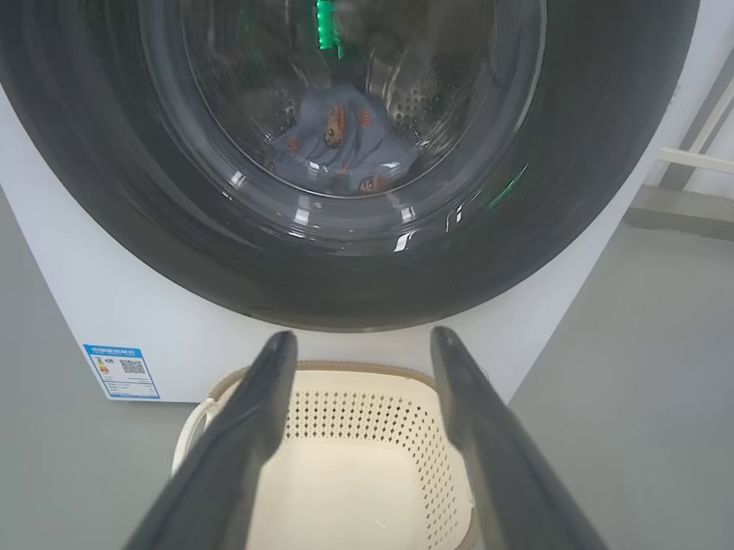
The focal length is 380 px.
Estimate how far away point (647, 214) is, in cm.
121.9
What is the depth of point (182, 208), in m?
0.32
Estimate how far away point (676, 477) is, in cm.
53.0
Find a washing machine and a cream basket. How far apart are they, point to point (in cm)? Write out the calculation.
Washing machine: pixel (341, 170), depth ≈ 43.1 cm
Cream basket: pixel (362, 485), depth ≈ 48.3 cm
Gap across the image ≈ 39.3 cm
Depth gap = 48.3 - 43.1 = 5.2 cm
Distance = √(gap across the image² + depth gap²) = √(39.3² + 5.2²) = 39.6 cm
